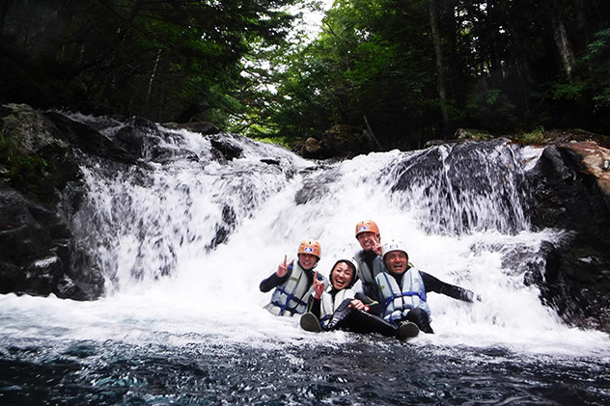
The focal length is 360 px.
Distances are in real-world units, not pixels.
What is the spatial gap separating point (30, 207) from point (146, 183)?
336 cm

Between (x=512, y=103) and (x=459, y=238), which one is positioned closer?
(x=459, y=238)

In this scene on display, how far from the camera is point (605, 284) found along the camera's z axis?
5.23 m

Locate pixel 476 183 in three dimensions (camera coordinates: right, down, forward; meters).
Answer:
(3.61, -0.41, 7.56)

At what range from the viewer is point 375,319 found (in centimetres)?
394

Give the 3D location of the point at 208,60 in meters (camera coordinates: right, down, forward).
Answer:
(-2.82, -4.20, 10.53)

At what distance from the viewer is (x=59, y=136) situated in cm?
773

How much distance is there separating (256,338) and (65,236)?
194 inches

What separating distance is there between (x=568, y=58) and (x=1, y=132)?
14.9 metres

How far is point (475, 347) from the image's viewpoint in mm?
3520

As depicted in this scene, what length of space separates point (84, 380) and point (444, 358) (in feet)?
8.73

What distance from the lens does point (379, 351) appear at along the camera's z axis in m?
3.23

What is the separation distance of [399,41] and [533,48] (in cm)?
523

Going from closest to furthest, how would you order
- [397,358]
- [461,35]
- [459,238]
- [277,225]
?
1. [397,358]
2. [459,238]
3. [277,225]
4. [461,35]

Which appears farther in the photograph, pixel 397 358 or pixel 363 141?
pixel 363 141

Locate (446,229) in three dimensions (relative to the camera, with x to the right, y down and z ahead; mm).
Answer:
(2828, 520, 7176)

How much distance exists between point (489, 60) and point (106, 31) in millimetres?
14346

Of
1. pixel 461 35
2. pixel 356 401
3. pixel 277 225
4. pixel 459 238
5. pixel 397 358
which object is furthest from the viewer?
pixel 461 35

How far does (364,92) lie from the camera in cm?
1531

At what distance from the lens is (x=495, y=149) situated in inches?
315

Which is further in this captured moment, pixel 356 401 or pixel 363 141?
pixel 363 141

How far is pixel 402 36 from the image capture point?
15836mm

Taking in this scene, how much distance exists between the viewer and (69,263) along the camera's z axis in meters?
6.38
